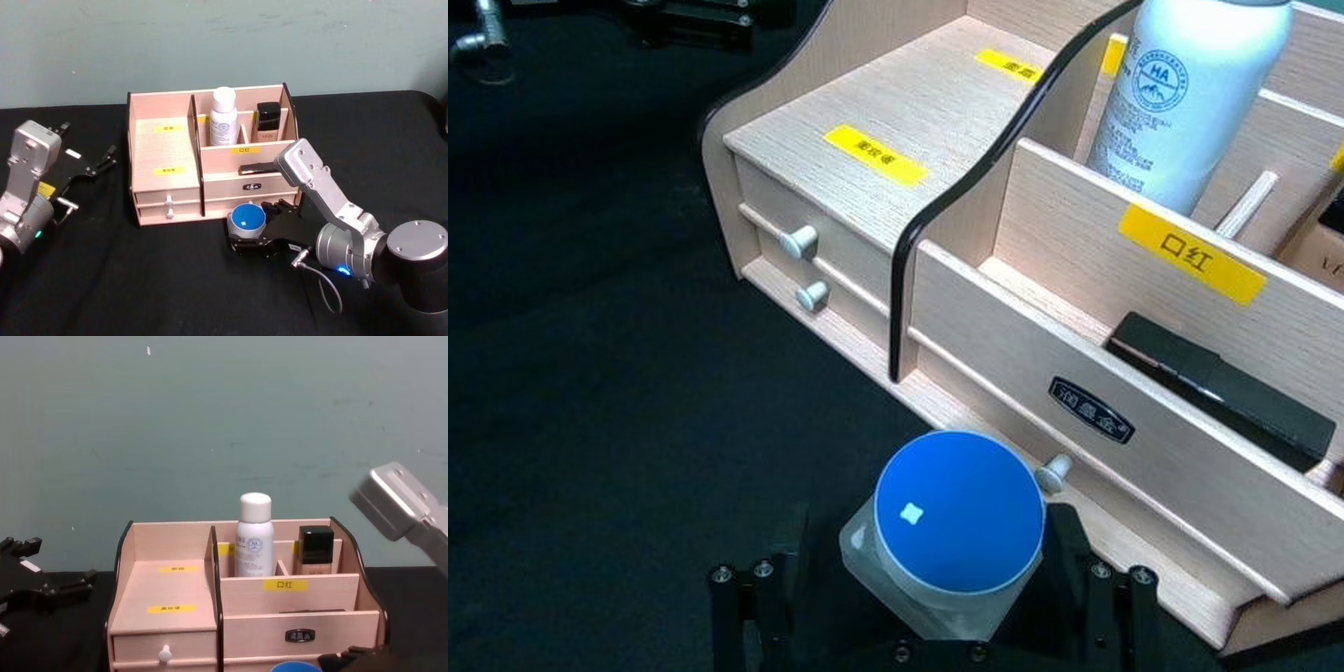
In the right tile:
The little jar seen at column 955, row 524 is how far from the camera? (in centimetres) 17.9
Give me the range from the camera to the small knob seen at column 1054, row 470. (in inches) 8.8
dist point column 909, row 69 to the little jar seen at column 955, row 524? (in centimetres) 22.2
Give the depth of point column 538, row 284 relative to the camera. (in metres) 0.308
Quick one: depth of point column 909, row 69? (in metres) 0.292
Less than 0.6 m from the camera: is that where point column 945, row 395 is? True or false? true
